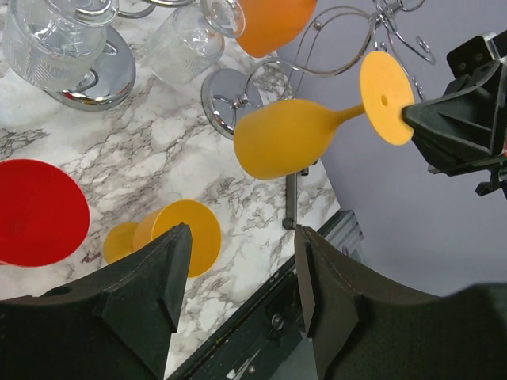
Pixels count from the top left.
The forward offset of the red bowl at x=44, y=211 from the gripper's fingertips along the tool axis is 8.7 centimeters.
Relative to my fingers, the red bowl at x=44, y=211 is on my left.
